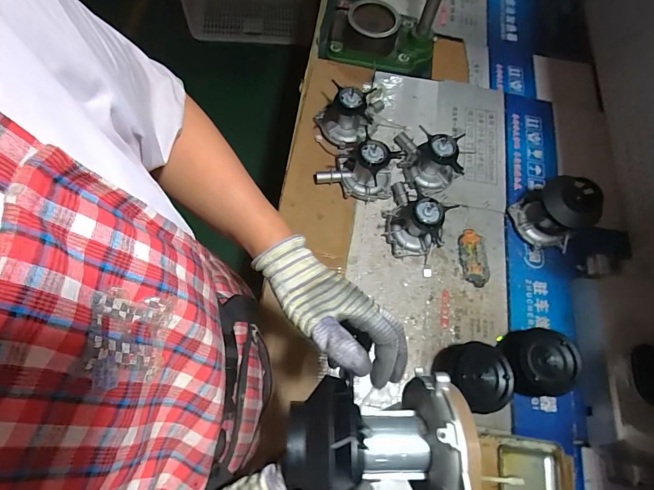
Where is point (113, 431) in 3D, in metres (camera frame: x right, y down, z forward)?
(-0.101, 0.088, 0.173)

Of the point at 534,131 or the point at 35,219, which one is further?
the point at 534,131

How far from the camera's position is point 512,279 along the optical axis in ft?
2.385

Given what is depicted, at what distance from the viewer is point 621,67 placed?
2.901 ft

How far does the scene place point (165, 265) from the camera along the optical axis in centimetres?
19.7

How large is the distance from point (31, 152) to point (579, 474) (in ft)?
2.723

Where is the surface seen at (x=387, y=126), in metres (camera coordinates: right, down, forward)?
(0.139, -0.272, 0.833)

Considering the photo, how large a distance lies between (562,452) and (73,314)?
0.741 metres

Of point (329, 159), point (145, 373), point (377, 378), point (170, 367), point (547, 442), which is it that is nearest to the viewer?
point (145, 373)

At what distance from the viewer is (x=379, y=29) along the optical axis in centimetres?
85.2

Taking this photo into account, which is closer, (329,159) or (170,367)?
(170,367)

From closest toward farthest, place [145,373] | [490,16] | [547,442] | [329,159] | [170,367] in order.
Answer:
[145,373]
[170,367]
[547,442]
[329,159]
[490,16]

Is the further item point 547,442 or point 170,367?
point 547,442

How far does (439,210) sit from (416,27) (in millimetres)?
505

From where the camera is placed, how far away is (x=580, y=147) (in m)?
0.875

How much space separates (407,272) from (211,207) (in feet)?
1.550

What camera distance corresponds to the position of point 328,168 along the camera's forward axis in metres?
0.783

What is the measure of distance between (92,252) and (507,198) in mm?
814

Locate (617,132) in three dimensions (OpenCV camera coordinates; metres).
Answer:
(0.668, -0.259, 0.839)

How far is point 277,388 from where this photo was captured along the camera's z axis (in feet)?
1.996

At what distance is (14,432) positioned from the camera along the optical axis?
0.142 metres

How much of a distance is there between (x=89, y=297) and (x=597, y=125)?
1065mm

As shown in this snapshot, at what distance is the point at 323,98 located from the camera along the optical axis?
0.892 meters
